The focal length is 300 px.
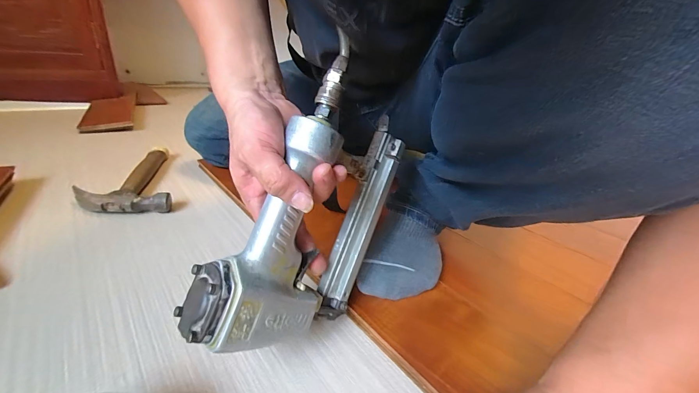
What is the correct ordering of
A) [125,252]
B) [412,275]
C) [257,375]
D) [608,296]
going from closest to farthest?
[608,296]
[257,375]
[412,275]
[125,252]

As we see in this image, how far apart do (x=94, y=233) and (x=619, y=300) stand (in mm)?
613

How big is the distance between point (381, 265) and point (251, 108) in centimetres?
22.6

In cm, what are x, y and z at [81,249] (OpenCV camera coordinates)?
(-36.6, 7.2, 41.5)

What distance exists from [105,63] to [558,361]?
4.903ft

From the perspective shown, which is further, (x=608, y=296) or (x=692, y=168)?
(x=608, y=296)

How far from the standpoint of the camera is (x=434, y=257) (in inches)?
15.39

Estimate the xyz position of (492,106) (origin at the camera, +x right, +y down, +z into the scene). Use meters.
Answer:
(0.071, -0.045, 0.152)

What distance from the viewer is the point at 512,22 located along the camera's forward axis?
0.125 metres

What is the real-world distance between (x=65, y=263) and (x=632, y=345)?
0.580 metres

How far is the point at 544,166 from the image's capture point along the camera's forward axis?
0.144m

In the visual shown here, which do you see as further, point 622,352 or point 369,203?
point 369,203

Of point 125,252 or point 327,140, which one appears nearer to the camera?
point 327,140

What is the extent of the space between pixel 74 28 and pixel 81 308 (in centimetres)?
103.5

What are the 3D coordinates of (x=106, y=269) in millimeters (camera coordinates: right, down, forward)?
(-307, 92, 384)

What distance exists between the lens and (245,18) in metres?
0.287

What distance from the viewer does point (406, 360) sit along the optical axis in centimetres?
28.9

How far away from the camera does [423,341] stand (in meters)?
0.308

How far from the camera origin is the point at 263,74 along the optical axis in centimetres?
28.1

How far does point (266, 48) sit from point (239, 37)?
2.6 cm

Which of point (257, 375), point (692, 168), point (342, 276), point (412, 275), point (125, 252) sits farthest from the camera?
point (125, 252)

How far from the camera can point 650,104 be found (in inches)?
3.67

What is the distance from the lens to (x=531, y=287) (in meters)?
0.406
